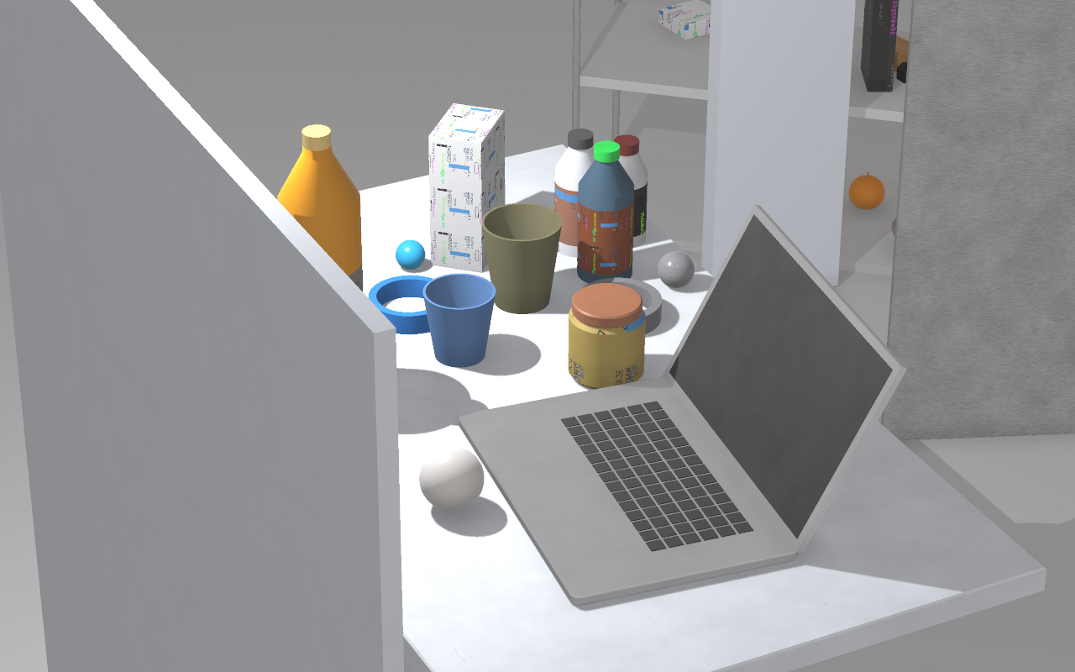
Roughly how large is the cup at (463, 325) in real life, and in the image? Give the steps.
Real size ≈ 10.6 cm
Edge pixels: (456, 273), (469, 365)
Size in the image = √((469 − 456)² + (365 − 273)²) = 93 px
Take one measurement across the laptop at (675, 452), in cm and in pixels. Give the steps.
Real size ≈ 39.9 cm
Edge pixels: (539, 551), (861, 319)
Size in the image = √((861 − 539)² + (551 − 319)²) = 397 px
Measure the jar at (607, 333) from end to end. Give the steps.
Real size ≈ 11.4 cm
Edge pixels: (607, 283), (607, 386)
Size in the image = 386 − 283 = 103 px
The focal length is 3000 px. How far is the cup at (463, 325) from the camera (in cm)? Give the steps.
Distance = focal length × real size / size in the image = 3000 × 10.6 / 93 = 341.9 cm
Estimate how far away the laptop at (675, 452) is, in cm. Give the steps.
Distance = focal length × real size / size in the image = 3000 × 39.9 / 397 = 301.5 cm
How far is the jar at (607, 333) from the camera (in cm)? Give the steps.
Distance = focal length × real size / size in the image = 3000 × 11.4 / 103 = 332.0 cm
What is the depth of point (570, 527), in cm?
304.0
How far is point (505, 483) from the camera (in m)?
3.109
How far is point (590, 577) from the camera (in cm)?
296.4
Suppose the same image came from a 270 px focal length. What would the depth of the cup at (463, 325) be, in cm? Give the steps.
Distance = focal length × real size / size in the image = 270 × 10.6 / 93 = 30.8 cm
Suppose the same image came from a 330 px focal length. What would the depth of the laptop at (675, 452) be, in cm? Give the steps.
Distance = focal length × real size / size in the image = 330 × 39.9 / 397 = 33.2 cm
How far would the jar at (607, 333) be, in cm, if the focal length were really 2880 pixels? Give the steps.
Distance = focal length × real size / size in the image = 2880 × 11.4 / 103 = 318.8 cm
